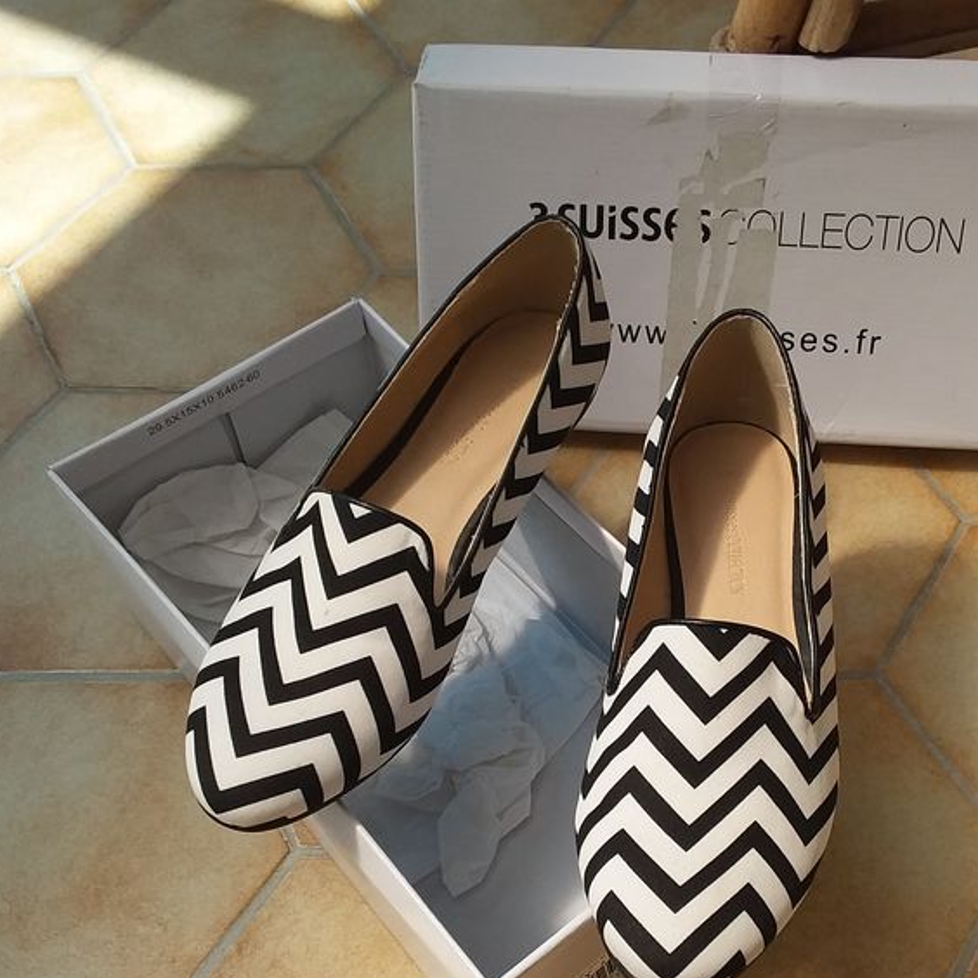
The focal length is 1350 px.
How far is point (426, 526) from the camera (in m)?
0.486
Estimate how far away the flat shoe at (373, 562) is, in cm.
52.1
